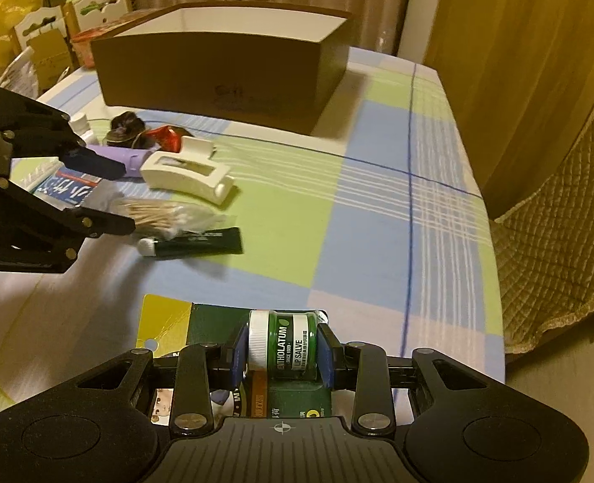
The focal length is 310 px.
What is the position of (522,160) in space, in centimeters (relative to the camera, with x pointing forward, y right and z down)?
(70.5, 65.0, -23.8)

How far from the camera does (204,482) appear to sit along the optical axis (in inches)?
1.47

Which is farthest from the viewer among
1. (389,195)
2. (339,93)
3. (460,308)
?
(339,93)

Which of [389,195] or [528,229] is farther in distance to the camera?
[528,229]

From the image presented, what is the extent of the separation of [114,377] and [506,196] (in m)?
1.038

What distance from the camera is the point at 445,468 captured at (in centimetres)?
3.9

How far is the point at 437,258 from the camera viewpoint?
9.94 inches

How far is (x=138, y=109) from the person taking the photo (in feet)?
1.266

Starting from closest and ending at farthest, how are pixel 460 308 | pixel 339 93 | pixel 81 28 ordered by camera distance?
pixel 460 308
pixel 339 93
pixel 81 28

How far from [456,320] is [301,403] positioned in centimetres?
14.8

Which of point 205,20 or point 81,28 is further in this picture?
point 81,28

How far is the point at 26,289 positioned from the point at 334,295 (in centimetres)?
26.5

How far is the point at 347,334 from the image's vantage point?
204 millimetres

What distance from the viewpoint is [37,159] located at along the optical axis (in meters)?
0.310

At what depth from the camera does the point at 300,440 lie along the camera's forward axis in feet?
0.165

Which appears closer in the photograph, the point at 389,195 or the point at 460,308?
the point at 460,308

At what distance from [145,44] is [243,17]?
242mm

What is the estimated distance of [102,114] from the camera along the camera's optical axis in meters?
0.381

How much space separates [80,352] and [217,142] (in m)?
0.257

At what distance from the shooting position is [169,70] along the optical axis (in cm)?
32.7

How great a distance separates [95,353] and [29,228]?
0.328 ft

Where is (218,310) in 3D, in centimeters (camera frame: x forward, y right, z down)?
(16.3, -4.2, 3.7)

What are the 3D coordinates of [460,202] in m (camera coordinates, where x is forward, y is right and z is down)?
(0.304, 0.178, -0.043)
